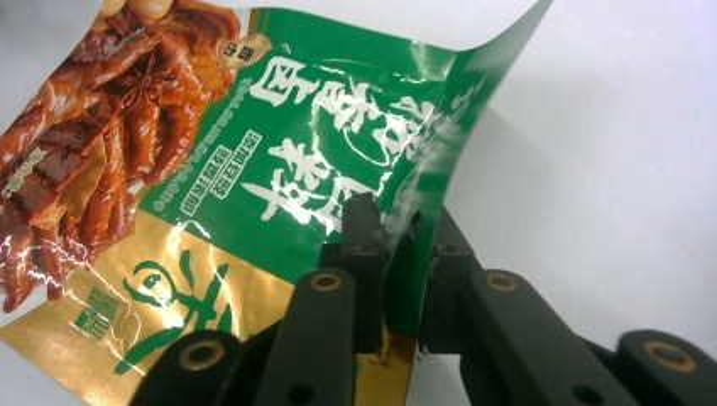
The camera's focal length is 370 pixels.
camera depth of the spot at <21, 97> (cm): 18
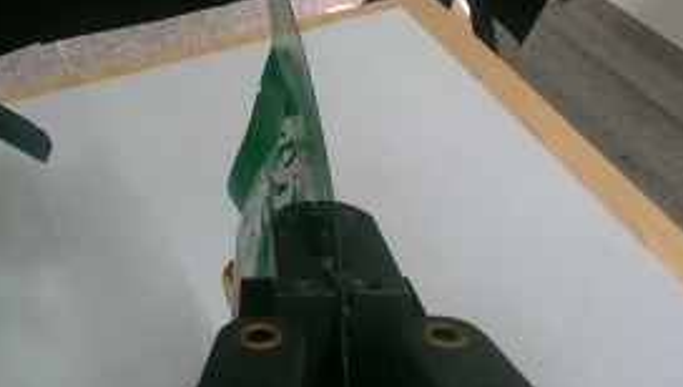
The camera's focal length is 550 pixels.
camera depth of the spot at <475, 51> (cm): 57
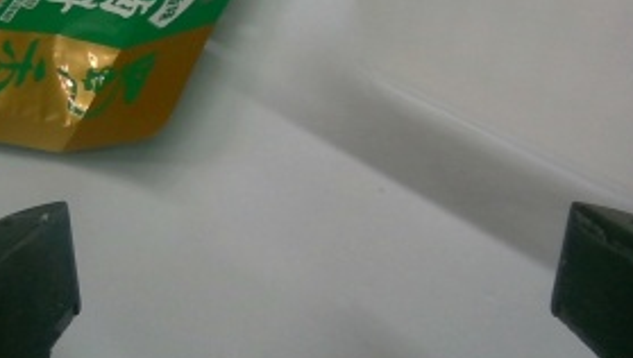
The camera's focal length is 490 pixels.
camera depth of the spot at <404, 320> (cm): 15
